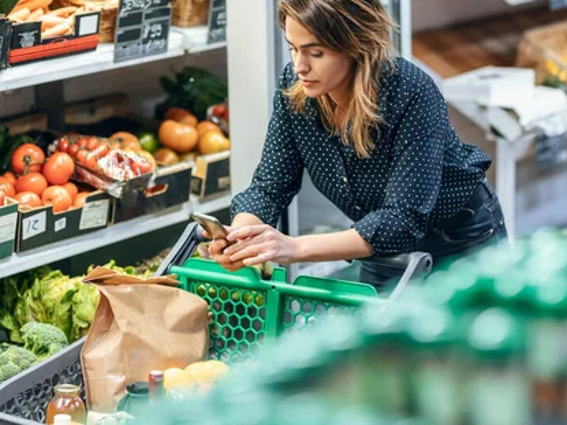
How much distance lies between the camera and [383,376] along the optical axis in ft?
3.41

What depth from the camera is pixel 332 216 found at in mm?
4133

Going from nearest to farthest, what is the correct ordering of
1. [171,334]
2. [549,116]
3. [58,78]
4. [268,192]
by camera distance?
[171,334] → [268,192] → [58,78] → [549,116]

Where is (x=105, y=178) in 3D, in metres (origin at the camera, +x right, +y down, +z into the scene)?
(-0.58, -0.11, 3.76)

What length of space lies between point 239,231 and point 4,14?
137 centimetres

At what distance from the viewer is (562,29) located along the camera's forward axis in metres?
5.13

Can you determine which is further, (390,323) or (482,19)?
(482,19)

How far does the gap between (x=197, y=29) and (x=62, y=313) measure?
110 cm

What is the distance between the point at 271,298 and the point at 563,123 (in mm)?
2363

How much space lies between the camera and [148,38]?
12.5ft

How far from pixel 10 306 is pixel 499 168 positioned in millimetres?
1966

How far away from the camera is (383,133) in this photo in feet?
8.86

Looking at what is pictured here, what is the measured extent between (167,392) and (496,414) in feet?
4.28

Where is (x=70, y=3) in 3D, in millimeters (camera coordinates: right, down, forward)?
(-714, -701, 3827)

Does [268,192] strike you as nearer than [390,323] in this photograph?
No

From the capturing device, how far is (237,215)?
2803mm

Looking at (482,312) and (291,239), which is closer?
(482,312)

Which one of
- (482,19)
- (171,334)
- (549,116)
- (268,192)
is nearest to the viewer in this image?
(171,334)

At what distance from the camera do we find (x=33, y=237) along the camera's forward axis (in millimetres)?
3577

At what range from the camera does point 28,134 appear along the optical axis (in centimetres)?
402

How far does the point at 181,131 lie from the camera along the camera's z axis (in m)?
4.18

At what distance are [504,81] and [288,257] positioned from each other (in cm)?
208

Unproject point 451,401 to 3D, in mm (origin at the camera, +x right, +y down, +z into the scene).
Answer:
(145, 163, 1001)
